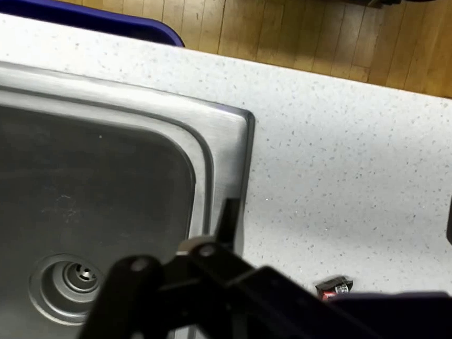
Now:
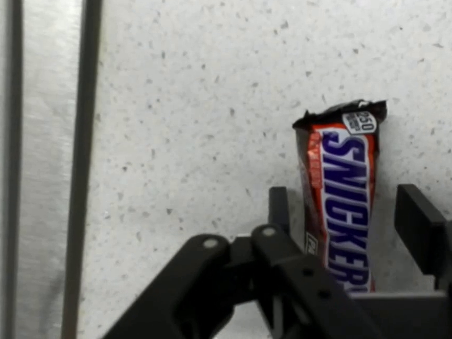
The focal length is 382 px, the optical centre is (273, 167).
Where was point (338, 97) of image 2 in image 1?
[333, 271]
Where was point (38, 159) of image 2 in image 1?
hidden
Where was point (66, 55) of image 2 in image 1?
hidden
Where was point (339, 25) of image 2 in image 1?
[334, 246]
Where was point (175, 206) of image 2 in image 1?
hidden
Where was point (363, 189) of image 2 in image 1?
hidden
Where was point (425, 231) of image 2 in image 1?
on the gripper
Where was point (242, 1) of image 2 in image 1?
[295, 238]
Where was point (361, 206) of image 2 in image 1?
hidden
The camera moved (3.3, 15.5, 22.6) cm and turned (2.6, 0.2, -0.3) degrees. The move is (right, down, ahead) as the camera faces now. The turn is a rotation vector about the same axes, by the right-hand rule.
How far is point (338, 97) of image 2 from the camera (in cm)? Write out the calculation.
In image 1: (333, 271)
Lens distortion: small
Without the rotation = (333, 271) rotated by (-2.6, -0.2, 0.3) degrees = (332, 290)
Shift in y = 290 − 97 = 193 px
Pixels from centre = 290 − 167 = 123 px
Depth = (focal length × move down − pixels from centre × move ahead) ÷ shift = (382 × 15.5 − 123 × 22.6) ÷ 193 = (5921 − 2779.8) ÷ 193 = 3141.2 ÷ 193 = 16.3 cm
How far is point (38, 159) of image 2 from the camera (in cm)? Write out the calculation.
In image 1: hidden, so can't triangulate
Depth ≈ 16.5 cm
